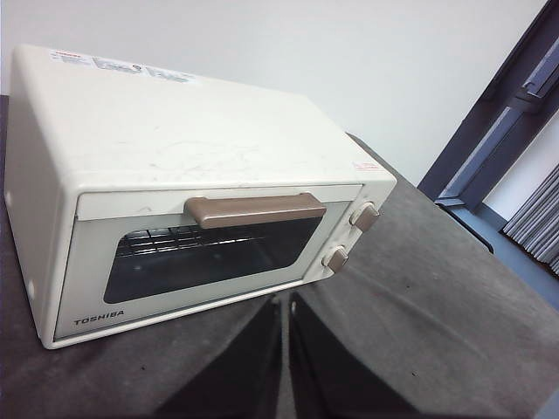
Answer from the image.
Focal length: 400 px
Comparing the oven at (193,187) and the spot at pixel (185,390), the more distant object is the oven at (193,187).
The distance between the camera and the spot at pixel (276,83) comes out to 37.4 inches.
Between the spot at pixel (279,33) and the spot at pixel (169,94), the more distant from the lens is the spot at pixel (279,33).
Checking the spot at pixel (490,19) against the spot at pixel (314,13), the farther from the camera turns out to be the spot at pixel (490,19).
